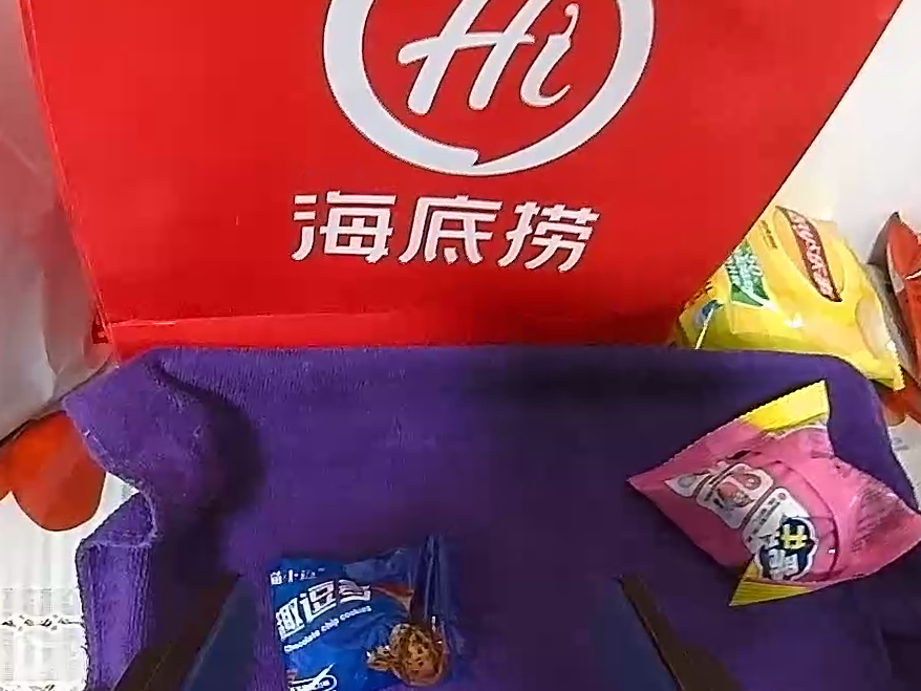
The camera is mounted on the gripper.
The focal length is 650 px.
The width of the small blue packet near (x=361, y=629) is 5.7 cm.
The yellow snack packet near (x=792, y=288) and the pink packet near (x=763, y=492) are 14.2 cm apart.
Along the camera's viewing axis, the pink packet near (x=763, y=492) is 21.2 cm out.
